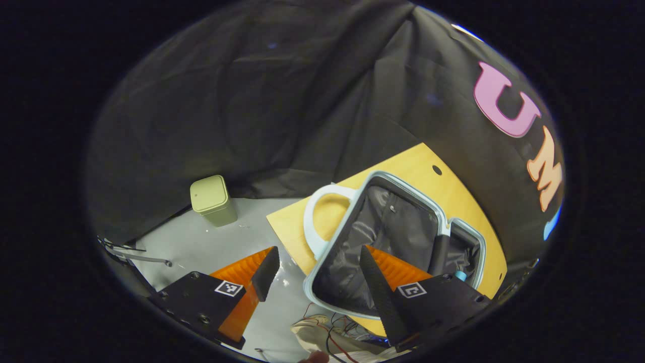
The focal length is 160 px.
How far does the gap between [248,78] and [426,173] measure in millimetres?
660

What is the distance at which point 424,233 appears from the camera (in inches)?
10.46

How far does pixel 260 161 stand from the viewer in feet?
2.199

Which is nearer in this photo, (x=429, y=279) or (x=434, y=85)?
(x=429, y=279)

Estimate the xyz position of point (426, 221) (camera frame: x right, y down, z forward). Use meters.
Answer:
(0.222, 0.091, 0.285)

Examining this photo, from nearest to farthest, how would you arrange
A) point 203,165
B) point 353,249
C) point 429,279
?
point 429,279
point 353,249
point 203,165

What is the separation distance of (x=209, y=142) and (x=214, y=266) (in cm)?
73.3

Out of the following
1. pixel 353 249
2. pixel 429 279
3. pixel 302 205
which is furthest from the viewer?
pixel 302 205

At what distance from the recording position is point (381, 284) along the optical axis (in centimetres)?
7.8

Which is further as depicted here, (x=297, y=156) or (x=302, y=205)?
(x=297, y=156)

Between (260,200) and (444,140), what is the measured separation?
40.82 inches

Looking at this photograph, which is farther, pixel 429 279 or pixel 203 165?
pixel 203 165

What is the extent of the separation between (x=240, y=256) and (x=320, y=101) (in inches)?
37.17

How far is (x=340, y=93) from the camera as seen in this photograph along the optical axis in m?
0.573

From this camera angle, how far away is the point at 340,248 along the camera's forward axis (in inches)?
8.54

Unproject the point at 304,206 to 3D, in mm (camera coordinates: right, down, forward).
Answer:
(-34, 46, 287)

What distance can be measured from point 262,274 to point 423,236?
0.300 meters

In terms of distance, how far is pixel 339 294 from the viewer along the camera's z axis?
0.174m

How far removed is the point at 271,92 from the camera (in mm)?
419

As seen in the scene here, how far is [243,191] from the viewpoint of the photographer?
2.727 ft

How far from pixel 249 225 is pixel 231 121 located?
2.119ft

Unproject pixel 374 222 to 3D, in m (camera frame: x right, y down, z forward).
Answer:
(0.089, 0.074, 0.262)

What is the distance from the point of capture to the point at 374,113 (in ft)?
2.295
